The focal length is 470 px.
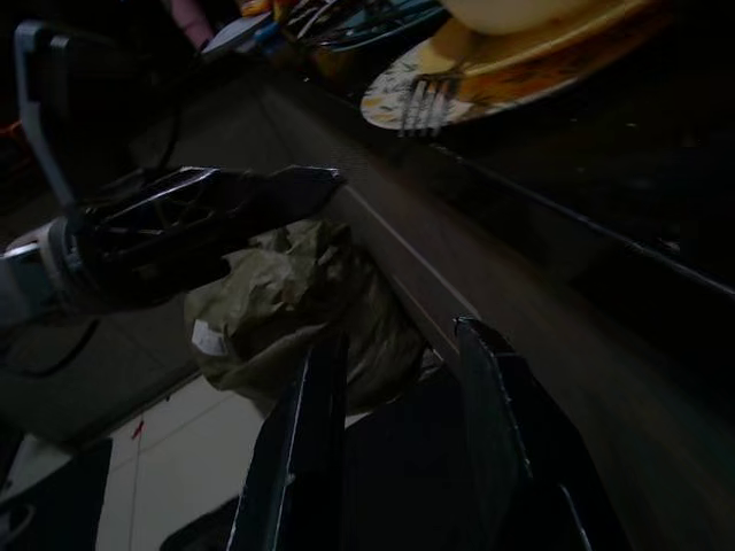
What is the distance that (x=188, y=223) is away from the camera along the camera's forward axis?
6.69 inches

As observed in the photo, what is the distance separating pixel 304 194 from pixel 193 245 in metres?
0.068

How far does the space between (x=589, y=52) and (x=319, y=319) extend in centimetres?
88.0

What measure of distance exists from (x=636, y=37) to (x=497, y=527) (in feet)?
0.733

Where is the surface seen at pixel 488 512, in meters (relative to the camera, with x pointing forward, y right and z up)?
(0.076, 0.021, -0.042)

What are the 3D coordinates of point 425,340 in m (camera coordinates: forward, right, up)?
(1.146, 0.149, -0.191)

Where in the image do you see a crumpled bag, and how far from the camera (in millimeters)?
[299, 323], 1030 millimeters

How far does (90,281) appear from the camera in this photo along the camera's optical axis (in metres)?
0.207

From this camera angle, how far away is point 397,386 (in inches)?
43.99

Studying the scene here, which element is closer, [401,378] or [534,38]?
[534,38]

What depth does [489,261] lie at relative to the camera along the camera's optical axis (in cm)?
32.7

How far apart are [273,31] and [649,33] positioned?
869 millimetres

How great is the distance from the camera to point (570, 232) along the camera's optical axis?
153 millimetres

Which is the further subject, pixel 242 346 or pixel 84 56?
pixel 242 346

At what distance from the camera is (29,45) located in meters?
0.196

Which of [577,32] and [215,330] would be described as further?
[215,330]

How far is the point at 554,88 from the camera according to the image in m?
0.203

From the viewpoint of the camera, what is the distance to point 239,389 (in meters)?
1.109
